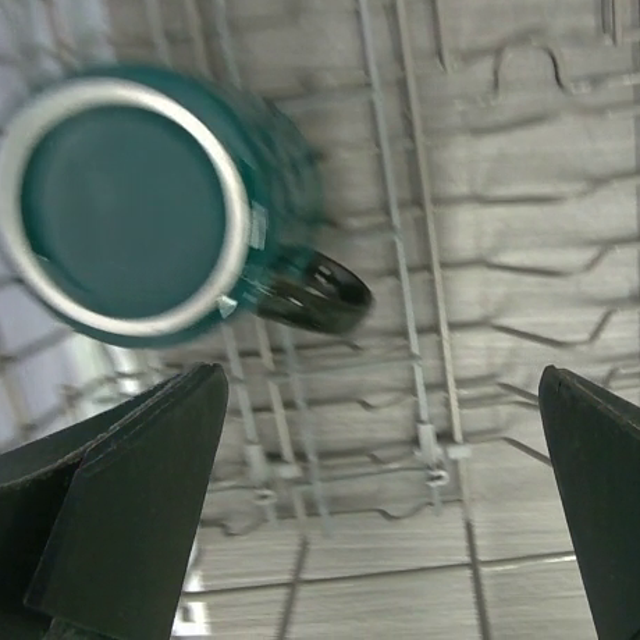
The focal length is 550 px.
[INFO] claw tip to the mug distance (cm): 7.9
